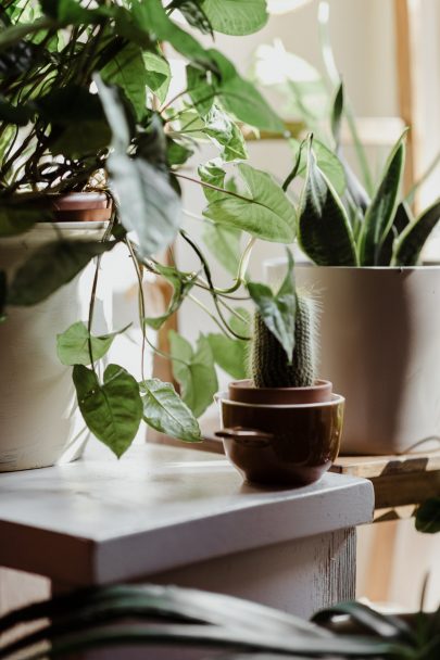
- How far away from the viewer does the potted cactus at (281,394) sit in meters? Return JSON.
- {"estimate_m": 1.23}
- Measure how far point (14,471) and the potted cactus at (281,394) are from each other. [meters] Return JSON.
- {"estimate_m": 0.26}
- hey which is further back, point (368,311) or the green leaf at (139,187)
Return JSON.
- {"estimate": "point (368,311)"}
- Give me the depth of the cactus at (276,355). [meters] Return JSON.
- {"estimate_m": 1.24}
